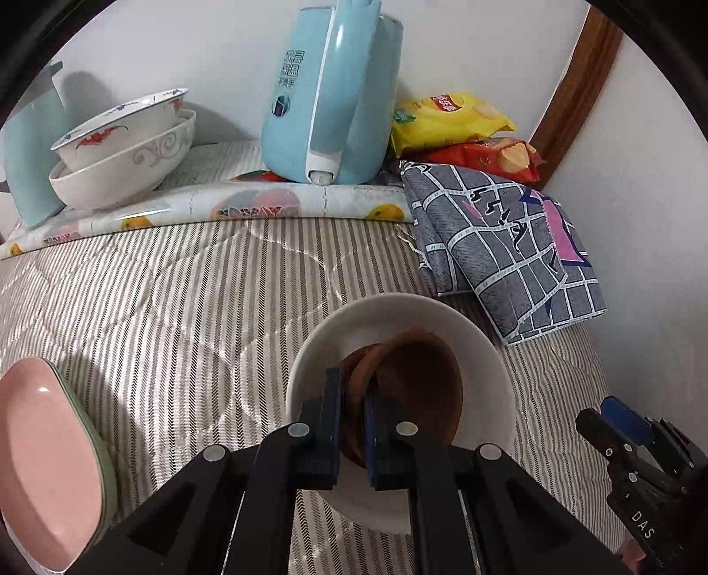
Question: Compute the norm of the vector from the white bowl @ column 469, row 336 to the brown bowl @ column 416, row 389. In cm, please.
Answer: Approx. 4.6 centimetres

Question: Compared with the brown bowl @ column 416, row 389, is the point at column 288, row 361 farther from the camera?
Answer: Yes

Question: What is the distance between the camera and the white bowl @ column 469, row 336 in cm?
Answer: Approx. 14.8 centimetres

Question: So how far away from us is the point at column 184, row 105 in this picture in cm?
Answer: Approx. 24.7 centimetres

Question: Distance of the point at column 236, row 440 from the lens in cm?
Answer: Approx. 14.2 centimetres

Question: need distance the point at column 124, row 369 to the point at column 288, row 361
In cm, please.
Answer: Approx. 12.6 centimetres

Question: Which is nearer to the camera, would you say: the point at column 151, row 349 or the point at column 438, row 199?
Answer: The point at column 151, row 349

